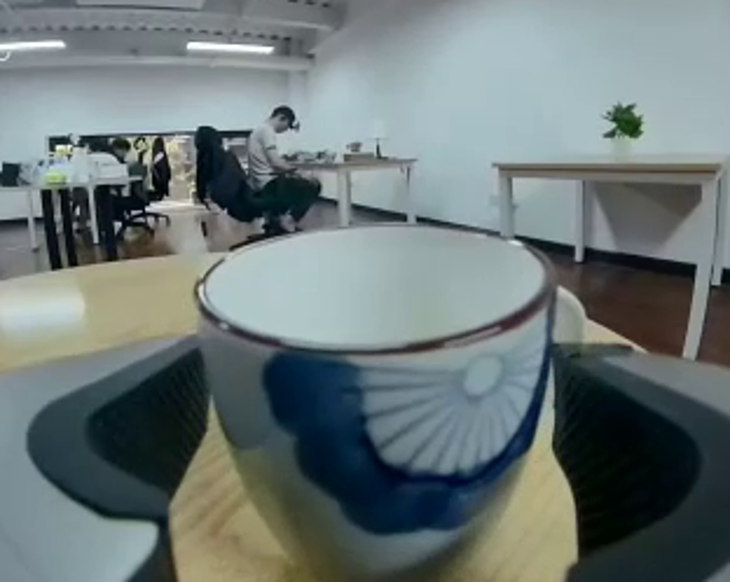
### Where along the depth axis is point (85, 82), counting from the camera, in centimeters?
365.1 cm

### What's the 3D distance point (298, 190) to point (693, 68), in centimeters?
285.8 cm

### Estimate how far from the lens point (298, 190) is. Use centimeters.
277.0 cm

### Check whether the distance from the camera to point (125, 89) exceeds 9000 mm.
nope

